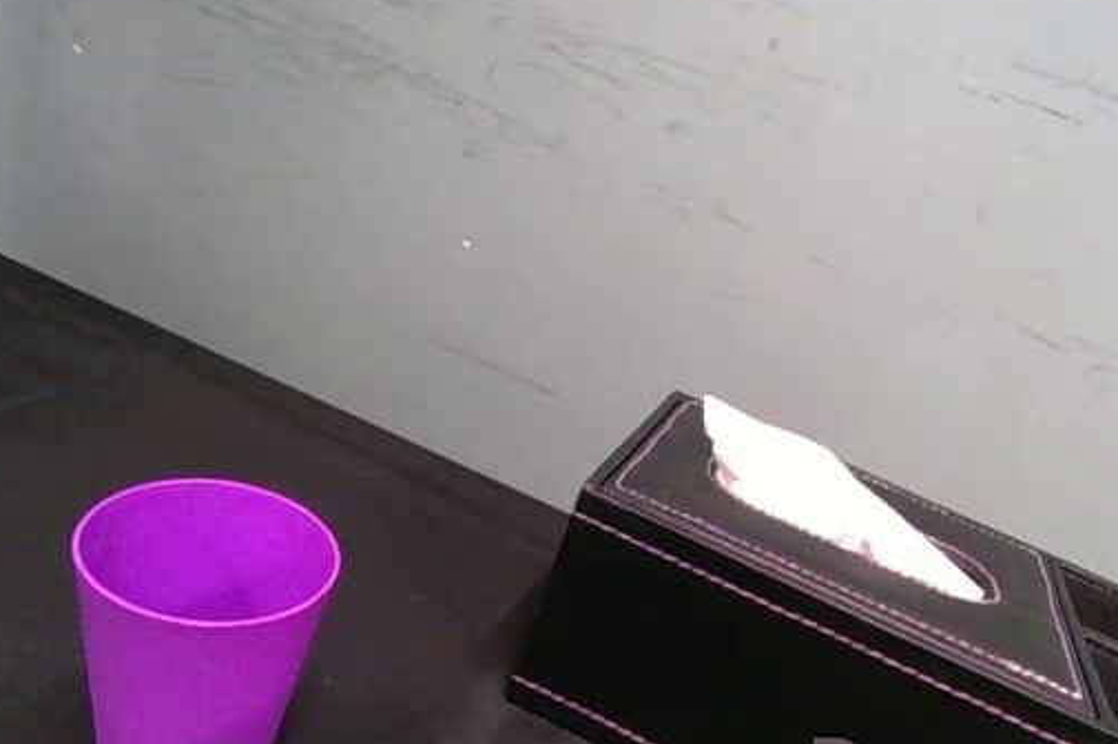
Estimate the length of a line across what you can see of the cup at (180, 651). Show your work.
Physical size ≈ 5.4 cm
Edge pixels: (88, 663), (312, 634)
Size in the image = √((312 − 88)² + (663 − 634)²) = 226 px
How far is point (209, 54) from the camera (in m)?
0.71
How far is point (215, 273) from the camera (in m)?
0.79
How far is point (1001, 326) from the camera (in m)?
0.58
